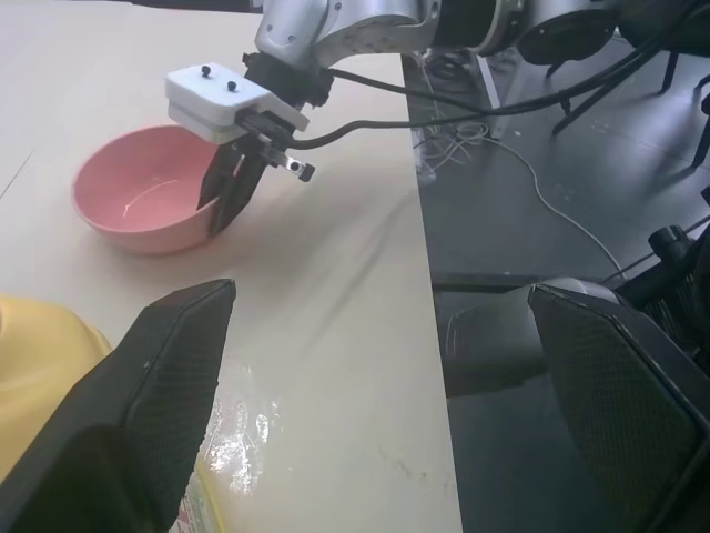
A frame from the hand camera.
- If you stretched a string from pixel 405,162 straight to pixel 252,496, how long would it be? Tell me briefly.
- I get 13.3 inches.
- Quick one: depth of pixel 429,380? Tell me briefly.
- It's about 12.7 inches away.
- Pixel 374,28 is less than 5 inches from camera, true?
- Nope.
- How far does the camera sit from pixel 405,162? Tell me briefly.
- Roughly 18.1 inches from the viewpoint.
- I'm trying to tell which is farther from the camera, pixel 34,154 or pixel 275,82. Tell me briefly.
- It would be pixel 34,154.
- What's the distance to pixel 252,496 from the camera position? Tell me briefly.
- I'd estimate 10.6 inches.
- How far would I have to move to get from pixel 374,28 to pixel 429,380 in a straight line? Tell me briefly.
- My estimate is 9.8 inches.
